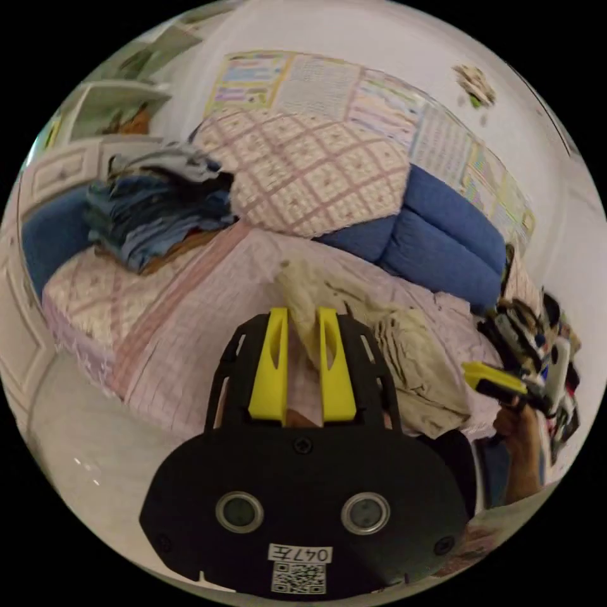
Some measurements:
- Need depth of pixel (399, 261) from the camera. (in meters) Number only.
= 1.204
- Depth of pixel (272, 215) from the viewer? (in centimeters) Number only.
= 103.3
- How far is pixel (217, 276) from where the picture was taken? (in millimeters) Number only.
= 641
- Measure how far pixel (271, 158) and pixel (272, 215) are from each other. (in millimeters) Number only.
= 397
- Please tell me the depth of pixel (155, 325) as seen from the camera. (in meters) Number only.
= 0.408
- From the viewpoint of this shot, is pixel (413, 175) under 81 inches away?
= Yes.
